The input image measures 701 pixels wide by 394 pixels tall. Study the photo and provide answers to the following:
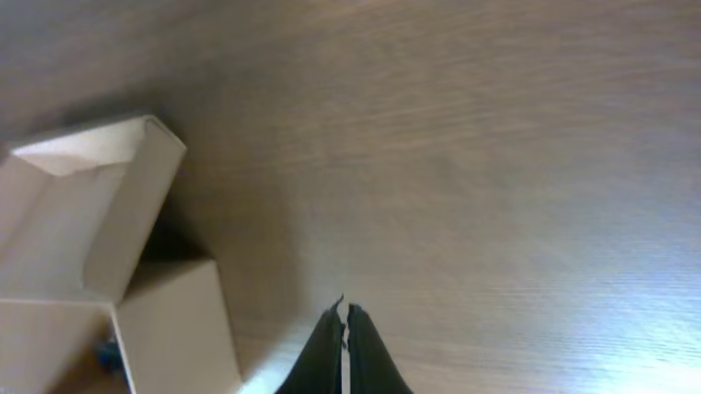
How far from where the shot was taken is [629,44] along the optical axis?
201 millimetres

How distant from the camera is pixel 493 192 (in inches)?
9.46

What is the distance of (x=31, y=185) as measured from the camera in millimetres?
362

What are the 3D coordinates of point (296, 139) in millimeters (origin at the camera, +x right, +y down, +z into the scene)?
(-41, -45, 284)

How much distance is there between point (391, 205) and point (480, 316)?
0.341 ft

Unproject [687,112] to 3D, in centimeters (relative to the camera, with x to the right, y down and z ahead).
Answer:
(19.1, -4.7, 19.8)

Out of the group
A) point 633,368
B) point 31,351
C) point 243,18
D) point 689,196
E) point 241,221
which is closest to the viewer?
point 689,196

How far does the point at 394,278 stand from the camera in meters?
0.276

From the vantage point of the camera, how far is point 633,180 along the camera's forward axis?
0.695 feet

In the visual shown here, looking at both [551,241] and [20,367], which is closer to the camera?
[551,241]

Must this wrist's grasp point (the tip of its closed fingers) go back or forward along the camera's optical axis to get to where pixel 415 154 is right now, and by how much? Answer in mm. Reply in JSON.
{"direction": "forward", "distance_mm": 159}

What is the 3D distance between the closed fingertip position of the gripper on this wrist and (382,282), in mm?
191

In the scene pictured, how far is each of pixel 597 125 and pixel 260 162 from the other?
241mm

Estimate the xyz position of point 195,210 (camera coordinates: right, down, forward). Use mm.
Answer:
(-142, 14, 333)

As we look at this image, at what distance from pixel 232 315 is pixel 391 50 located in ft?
0.905

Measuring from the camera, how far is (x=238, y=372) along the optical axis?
1.163 ft

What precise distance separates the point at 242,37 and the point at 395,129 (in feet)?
0.478

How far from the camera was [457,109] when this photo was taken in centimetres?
23.9

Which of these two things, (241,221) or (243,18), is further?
(241,221)

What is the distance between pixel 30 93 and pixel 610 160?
21.25 inches

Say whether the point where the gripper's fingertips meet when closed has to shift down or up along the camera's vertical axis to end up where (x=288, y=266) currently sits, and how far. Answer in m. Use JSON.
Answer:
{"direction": "down", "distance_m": 0.027}

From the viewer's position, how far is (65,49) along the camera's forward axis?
0.354 metres

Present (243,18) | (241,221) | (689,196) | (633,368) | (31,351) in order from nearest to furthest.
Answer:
(689,196) < (633,368) < (243,18) < (241,221) < (31,351)

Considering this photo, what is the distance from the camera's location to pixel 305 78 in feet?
0.892

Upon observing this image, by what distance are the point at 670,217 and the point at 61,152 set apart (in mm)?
496

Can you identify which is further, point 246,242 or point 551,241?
point 246,242

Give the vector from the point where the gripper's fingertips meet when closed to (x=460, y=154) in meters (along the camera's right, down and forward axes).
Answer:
(0.078, -0.063, 0.148)
